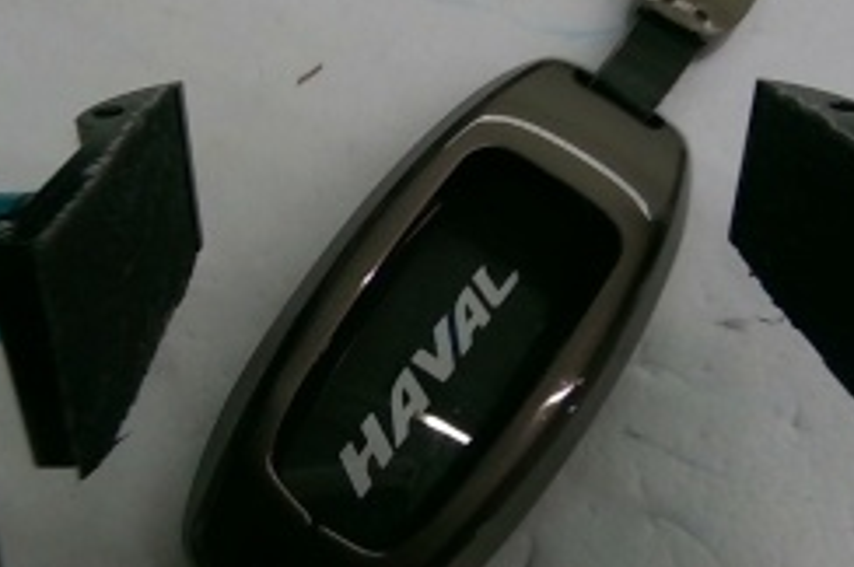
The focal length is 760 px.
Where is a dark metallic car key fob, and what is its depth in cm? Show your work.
Pixel: (439, 358)
Edge pixels: (390, 178), (629, 348)
Apparent size = √((629 − 390)² + (348 − 178)²) = 293 px
Actual size ≈ 3.9 cm
Distance from the camera = focal length × actual size ÷ apparent size = 760 × 3.9 ÷ 293 = 10.1 cm
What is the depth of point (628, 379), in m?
0.112
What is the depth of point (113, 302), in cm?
8.0
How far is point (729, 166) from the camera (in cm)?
13.1
